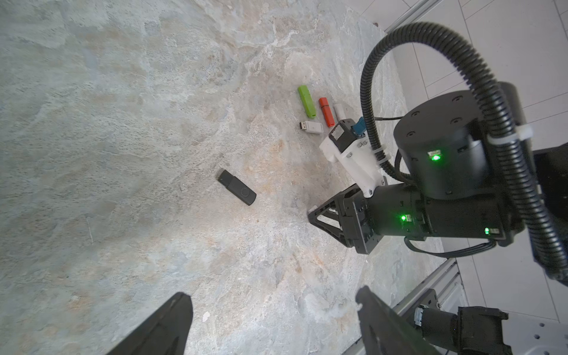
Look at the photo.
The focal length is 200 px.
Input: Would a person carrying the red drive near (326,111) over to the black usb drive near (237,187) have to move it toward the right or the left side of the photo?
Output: left
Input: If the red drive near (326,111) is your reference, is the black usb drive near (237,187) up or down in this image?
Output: down
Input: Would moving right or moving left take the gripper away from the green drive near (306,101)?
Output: left
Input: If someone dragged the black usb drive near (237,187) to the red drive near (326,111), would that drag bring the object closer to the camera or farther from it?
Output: farther
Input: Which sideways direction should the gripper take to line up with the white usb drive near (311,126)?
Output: right
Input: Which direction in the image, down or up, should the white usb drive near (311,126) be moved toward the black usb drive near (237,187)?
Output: down
